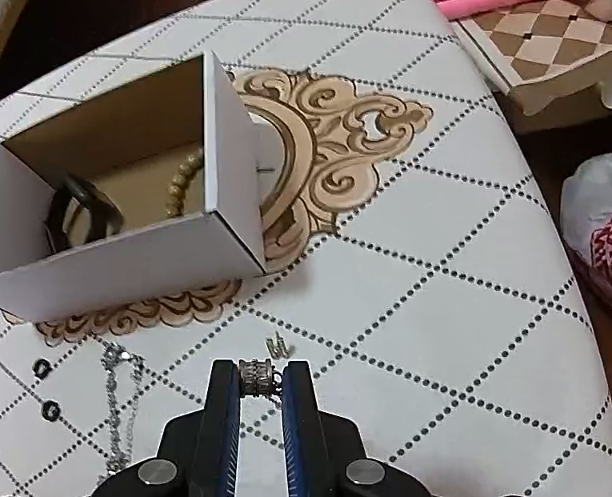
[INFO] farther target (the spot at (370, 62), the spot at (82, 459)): spot at (370, 62)
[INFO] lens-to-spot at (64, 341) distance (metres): 0.295
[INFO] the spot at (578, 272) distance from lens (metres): 0.622
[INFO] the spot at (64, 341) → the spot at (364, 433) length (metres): 0.202
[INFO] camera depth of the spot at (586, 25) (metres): 0.566
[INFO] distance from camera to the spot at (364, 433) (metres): 0.225
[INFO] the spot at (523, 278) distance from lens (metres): 0.236
